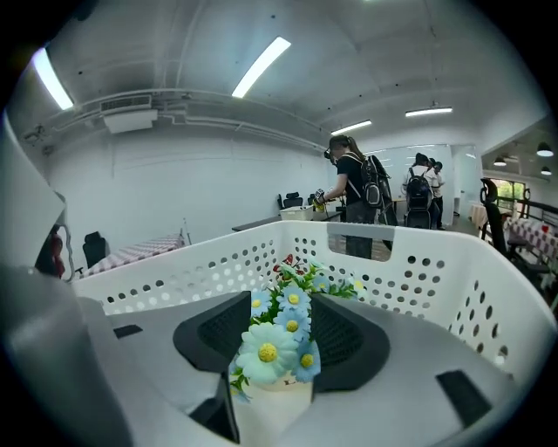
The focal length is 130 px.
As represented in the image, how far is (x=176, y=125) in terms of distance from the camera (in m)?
1.92

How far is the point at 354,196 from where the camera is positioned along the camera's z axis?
1.05 m

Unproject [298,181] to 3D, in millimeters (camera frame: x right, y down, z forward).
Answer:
(644, -1514, 4239)

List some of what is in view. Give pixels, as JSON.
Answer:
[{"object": "blue flowers", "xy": [266, 352]}]

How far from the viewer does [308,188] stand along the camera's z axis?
15.020 feet

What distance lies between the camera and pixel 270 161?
3.49m

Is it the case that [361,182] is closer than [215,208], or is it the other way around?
[361,182]

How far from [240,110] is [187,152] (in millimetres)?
1704

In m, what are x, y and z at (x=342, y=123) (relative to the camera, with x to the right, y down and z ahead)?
(2.273, -3.723, 3.772)

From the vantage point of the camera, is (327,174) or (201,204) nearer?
(201,204)

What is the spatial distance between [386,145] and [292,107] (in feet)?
10.68

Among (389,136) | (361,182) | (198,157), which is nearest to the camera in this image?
(361,182)

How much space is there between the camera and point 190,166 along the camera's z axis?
2.29 meters

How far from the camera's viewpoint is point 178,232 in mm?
2288

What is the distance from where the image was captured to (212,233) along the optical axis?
8.997ft

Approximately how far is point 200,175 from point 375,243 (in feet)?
12.92

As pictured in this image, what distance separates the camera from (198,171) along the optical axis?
2.40 m

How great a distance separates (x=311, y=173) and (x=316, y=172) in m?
0.34
